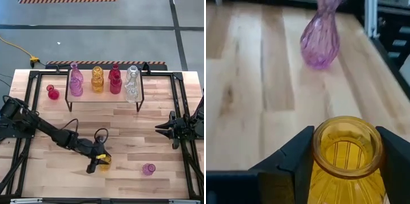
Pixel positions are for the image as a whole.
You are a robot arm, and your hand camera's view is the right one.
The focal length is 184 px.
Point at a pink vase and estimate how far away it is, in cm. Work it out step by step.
Position in the image: (320, 42)
Opposite edges: (302, 31), (338, 35)
Apparent size = √((338 − 302)² + (35 − 31)²) = 36 px
Real size ≈ 5.4 cm
Depth = focal length × real size ÷ apparent size = 184 × 5.4 ÷ 36 = 27.6 cm
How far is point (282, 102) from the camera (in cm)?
24.2
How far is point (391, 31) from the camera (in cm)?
53.5
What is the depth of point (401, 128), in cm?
25.6
